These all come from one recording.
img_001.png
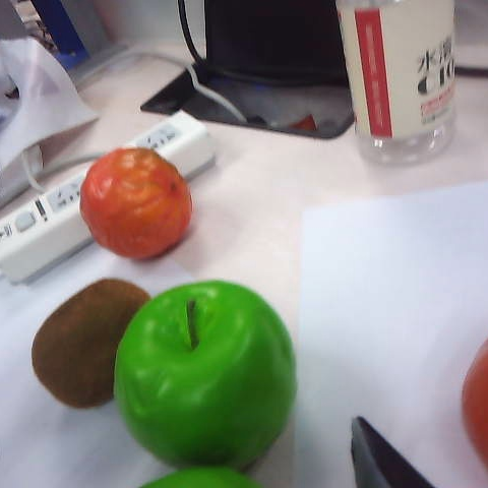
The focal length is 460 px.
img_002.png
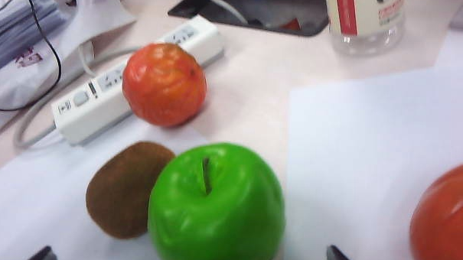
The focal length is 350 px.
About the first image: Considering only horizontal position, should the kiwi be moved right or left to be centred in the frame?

right

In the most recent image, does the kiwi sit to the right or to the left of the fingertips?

left

